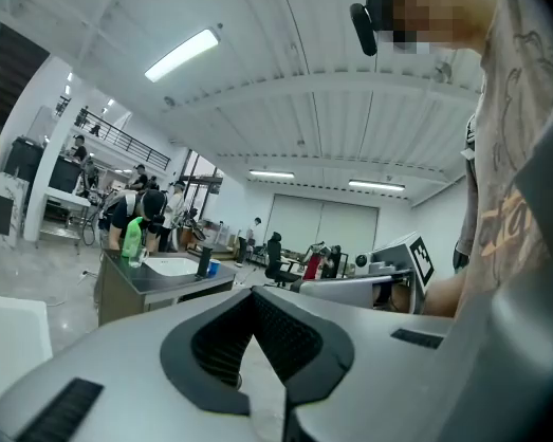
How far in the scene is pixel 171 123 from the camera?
8.446 ft

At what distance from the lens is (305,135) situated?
8.638 feet

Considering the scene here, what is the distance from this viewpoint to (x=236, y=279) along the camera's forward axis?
3.119 metres

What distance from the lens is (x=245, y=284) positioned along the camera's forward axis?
2979mm

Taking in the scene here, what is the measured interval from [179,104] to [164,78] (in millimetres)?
578

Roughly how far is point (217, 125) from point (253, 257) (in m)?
3.891

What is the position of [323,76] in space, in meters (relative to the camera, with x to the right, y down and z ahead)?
(0.573, -1.583, 1.372)

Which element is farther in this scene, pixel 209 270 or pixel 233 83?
pixel 233 83

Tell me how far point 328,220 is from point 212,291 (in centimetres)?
436.1

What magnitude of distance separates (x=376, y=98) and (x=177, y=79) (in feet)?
9.062

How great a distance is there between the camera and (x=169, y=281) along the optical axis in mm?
626

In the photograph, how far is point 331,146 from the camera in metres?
2.785

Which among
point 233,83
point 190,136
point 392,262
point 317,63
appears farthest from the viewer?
point 190,136

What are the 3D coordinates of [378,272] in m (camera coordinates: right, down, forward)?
(0.123, 0.063, 0.178)

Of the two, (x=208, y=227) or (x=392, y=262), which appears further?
(x=208, y=227)

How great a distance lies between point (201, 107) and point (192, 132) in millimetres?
1283

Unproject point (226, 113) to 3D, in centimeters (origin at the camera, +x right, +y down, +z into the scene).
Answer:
(-81.6, -184.6, 229.9)

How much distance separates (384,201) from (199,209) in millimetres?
6044

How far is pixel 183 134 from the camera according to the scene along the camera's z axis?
2.850 m

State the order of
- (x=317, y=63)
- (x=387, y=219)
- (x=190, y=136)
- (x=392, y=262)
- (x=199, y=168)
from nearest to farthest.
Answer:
(x=392, y=262) → (x=317, y=63) → (x=190, y=136) → (x=387, y=219) → (x=199, y=168)

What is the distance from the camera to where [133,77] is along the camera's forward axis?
1321 mm

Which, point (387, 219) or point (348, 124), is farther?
point (387, 219)

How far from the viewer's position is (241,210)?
5187 millimetres
